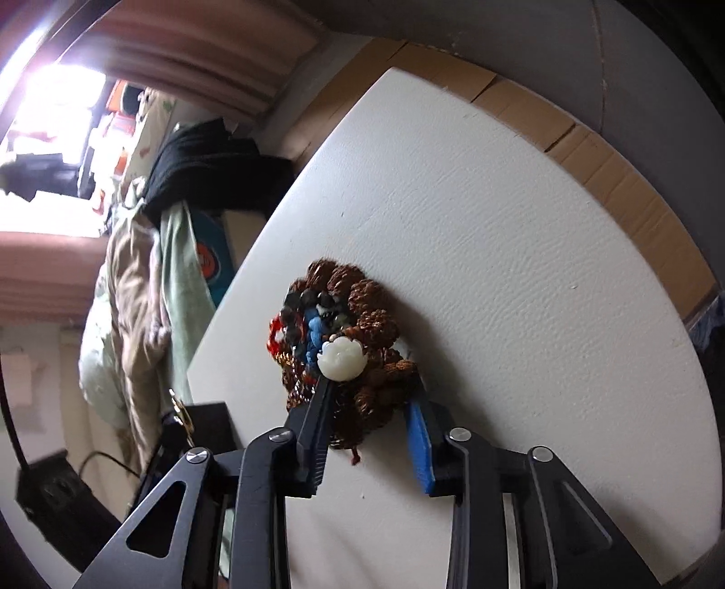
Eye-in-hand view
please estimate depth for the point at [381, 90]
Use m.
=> It's 0.141 m away.
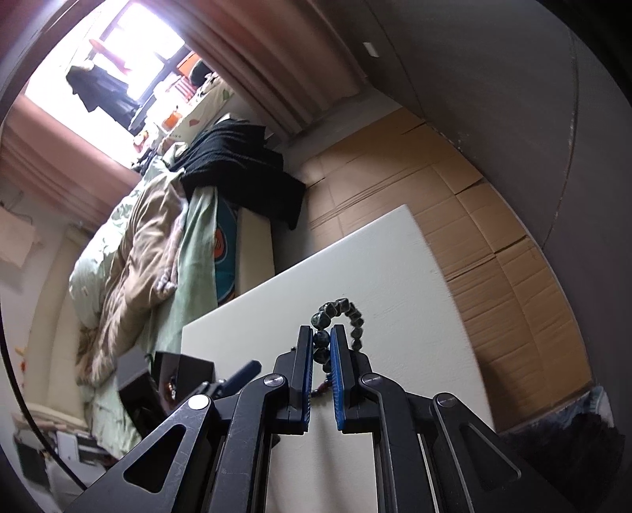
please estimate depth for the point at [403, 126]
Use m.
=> It's 0.941 m away.
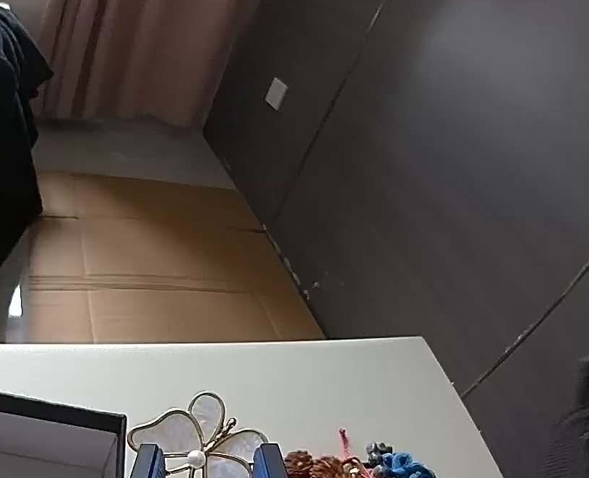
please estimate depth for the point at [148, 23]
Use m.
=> It's 1.320 m away.
